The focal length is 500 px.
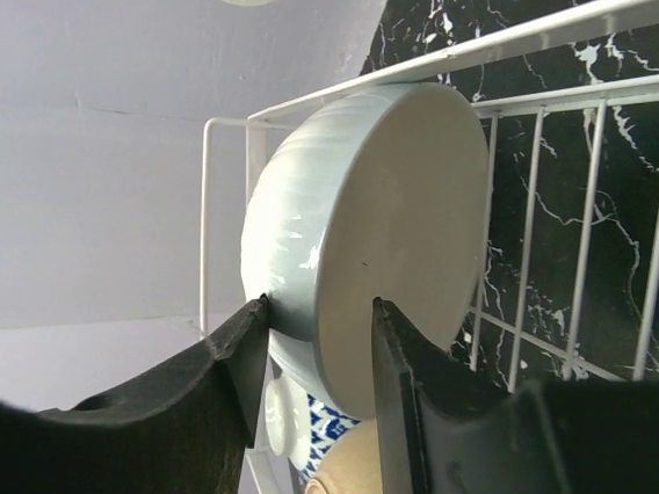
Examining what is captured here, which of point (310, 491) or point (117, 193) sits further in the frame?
point (117, 193)

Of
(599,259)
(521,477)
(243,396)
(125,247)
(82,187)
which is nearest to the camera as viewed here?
(521,477)

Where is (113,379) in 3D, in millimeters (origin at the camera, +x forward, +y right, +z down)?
(739, -316, 194)

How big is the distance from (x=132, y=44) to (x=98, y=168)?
156 millimetres

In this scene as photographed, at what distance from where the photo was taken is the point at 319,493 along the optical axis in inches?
9.09

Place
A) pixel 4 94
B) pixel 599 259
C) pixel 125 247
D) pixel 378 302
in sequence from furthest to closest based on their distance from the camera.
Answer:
1. pixel 125 247
2. pixel 4 94
3. pixel 599 259
4. pixel 378 302

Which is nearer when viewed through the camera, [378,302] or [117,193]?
[378,302]

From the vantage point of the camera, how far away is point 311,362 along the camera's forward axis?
0.145 m

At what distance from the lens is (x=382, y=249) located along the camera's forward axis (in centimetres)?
17.1

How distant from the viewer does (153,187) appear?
0.566 meters

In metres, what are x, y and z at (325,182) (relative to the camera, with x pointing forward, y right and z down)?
(0.138, -0.001, -0.017)

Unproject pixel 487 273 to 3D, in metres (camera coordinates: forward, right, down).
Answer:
(0.279, 0.089, 0.015)

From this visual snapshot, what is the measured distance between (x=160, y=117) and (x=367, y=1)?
22.0 cm

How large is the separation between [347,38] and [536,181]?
0.903 feet

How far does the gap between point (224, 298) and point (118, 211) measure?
256 millimetres

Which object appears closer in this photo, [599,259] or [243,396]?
[243,396]

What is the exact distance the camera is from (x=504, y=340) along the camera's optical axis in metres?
0.267

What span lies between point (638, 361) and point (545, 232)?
2.81 inches

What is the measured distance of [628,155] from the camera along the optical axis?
0.194m

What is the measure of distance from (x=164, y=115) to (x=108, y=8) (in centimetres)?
11.2

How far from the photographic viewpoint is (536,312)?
24.4 centimetres

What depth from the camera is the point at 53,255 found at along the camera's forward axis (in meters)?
0.627

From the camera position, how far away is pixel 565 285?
0.227 metres
